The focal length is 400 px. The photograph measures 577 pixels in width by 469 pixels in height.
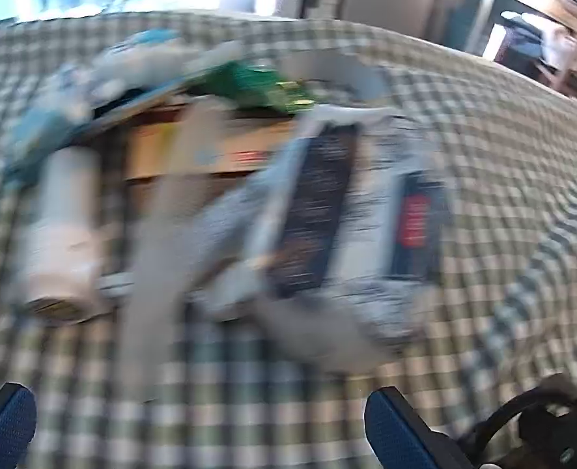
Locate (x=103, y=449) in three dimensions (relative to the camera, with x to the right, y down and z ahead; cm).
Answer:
(-7.8, 9.5, 14.4)

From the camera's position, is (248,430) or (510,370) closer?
(248,430)

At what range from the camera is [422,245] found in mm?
161

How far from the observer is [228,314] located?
7.51 inches

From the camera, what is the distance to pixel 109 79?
0.745ft

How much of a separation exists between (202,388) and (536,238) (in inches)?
10.67

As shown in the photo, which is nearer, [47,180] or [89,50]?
[47,180]

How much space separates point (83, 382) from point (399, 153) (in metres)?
0.186

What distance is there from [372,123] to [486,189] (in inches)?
5.70

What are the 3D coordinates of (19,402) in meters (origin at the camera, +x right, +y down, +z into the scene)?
(-0.066, 0.042, 0.077)

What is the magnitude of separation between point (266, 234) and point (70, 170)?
0.395ft

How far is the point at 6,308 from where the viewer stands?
0.173 m

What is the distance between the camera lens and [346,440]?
17.2 centimetres

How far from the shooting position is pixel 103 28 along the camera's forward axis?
302 millimetres

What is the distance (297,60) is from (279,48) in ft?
0.102

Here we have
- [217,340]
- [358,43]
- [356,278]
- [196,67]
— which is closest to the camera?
[356,278]

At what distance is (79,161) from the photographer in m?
0.205

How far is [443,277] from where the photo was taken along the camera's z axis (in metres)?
0.238

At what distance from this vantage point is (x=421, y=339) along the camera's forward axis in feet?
0.701

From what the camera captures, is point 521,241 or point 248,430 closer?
point 248,430

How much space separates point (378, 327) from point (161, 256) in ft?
0.354

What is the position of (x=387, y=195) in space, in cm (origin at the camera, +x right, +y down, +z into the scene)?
(4.6, -1.8, 17.9)

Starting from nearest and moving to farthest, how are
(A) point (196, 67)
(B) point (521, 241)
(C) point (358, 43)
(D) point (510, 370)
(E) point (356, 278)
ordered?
(E) point (356, 278)
(D) point (510, 370)
(A) point (196, 67)
(B) point (521, 241)
(C) point (358, 43)
